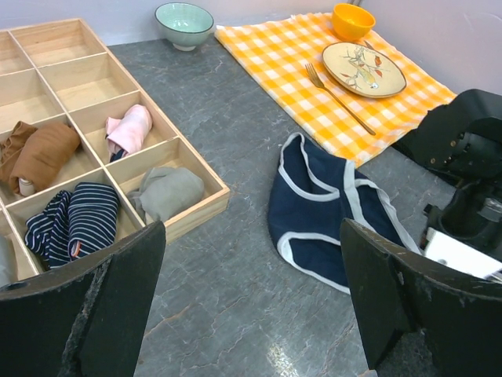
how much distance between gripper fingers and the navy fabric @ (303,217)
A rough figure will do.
31 cm
